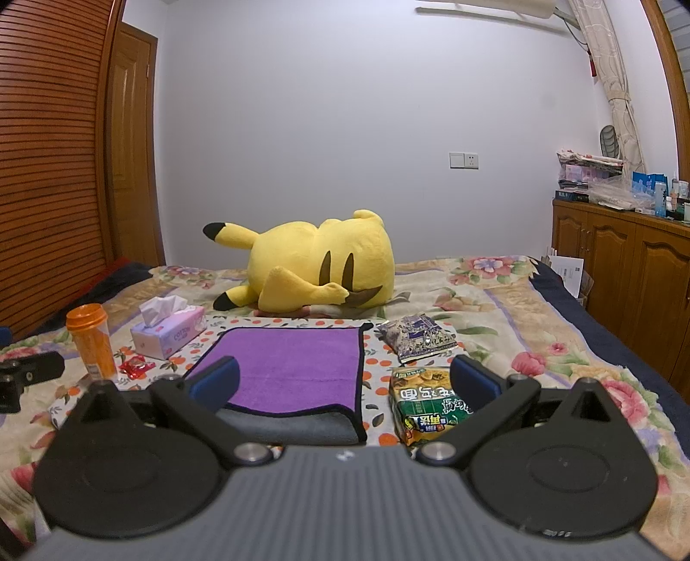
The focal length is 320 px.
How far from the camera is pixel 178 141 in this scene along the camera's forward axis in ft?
5.695

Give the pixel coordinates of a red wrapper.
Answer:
[136, 367]

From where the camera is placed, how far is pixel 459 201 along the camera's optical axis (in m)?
1.687

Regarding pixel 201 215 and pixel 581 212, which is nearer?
pixel 581 212

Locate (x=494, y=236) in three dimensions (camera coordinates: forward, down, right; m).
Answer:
(1.714, -0.272, 0.861)

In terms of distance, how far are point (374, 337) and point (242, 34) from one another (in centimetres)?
202.5

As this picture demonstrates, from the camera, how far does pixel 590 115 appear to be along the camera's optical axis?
136.9cm

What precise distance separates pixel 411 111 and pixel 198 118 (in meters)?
1.307

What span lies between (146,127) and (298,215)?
1.223 metres

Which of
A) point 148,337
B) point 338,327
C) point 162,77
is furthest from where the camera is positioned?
point 162,77

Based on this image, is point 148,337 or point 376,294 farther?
point 376,294

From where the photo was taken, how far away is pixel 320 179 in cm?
173.8

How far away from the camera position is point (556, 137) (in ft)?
4.832

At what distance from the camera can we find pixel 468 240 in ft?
5.716

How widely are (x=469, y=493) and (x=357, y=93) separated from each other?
74.11 inches

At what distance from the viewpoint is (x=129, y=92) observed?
54.38 inches

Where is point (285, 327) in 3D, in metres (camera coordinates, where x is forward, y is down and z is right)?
(0.660, 0.094, -0.129)

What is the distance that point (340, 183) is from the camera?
5.684ft
